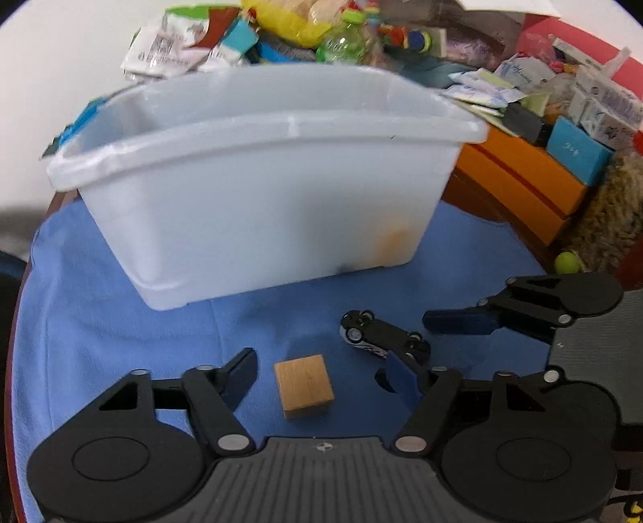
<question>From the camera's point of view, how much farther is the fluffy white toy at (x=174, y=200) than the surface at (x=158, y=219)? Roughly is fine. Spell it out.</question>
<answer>Fluffy white toy not found.</answer>
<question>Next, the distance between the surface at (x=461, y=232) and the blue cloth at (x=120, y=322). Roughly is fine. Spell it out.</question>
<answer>Three hundred forty-eight millimetres.</answer>
